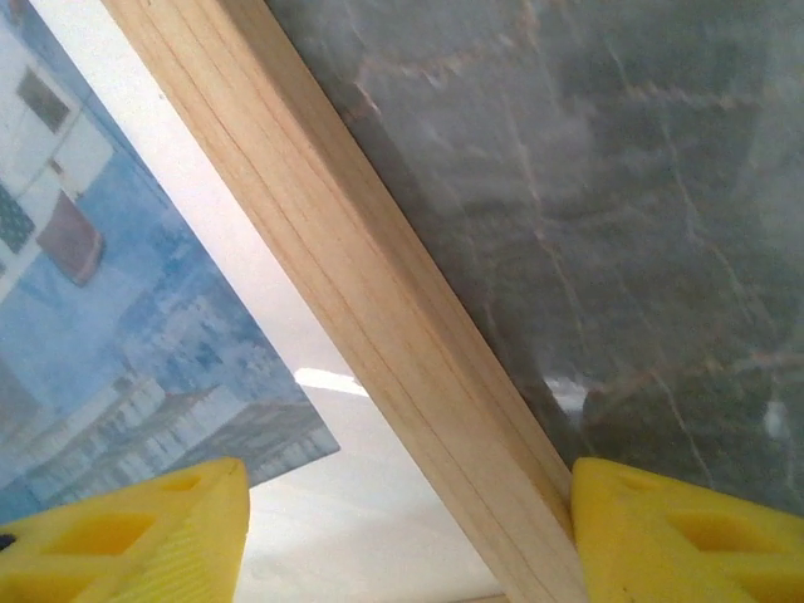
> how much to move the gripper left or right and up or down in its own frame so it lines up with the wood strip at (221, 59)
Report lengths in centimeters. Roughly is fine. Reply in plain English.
Move 3cm to the left and 7cm up.
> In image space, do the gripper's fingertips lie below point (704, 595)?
No.
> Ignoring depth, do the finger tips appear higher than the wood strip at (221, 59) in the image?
No.
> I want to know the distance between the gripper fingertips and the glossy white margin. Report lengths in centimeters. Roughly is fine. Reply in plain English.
Looks like 5cm.
